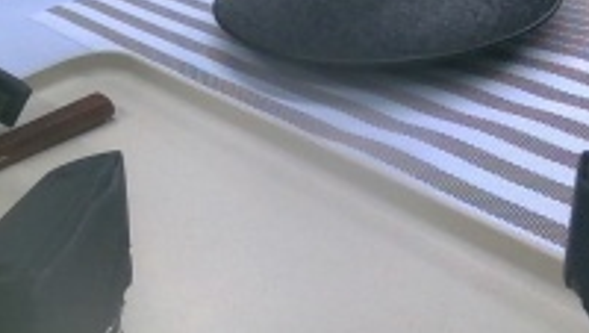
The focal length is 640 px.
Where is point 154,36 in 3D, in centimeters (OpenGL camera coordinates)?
(-9.1, 8.5, -41.6)

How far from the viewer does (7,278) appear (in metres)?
0.066

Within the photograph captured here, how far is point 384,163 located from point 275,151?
0.049 m

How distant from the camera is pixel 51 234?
75 millimetres

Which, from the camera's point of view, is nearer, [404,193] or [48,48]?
[404,193]

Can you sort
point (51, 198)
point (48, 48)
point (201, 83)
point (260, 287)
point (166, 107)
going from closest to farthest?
point (51, 198) → point (260, 287) → point (166, 107) → point (201, 83) → point (48, 48)

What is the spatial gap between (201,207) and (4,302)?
197 millimetres

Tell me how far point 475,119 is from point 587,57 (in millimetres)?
88

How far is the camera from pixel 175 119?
12.68 inches

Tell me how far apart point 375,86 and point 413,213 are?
0.353ft

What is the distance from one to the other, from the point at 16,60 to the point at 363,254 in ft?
0.942

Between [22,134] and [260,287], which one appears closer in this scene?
[260,287]

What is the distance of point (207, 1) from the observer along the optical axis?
17.89 inches

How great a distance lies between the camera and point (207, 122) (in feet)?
1.038

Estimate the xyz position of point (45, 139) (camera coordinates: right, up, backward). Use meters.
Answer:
(-0.121, 0.013, -0.309)

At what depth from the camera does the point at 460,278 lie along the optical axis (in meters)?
0.218

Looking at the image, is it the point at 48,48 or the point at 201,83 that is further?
the point at 48,48

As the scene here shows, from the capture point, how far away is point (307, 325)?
209 mm

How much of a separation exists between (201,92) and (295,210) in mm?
101

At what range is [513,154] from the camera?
0.275 metres

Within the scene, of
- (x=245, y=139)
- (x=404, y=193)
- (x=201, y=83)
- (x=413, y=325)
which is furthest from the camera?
(x=201, y=83)

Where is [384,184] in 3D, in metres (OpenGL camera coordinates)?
(0.035, -0.007, -0.252)

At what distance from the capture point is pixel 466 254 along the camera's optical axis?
0.225 metres
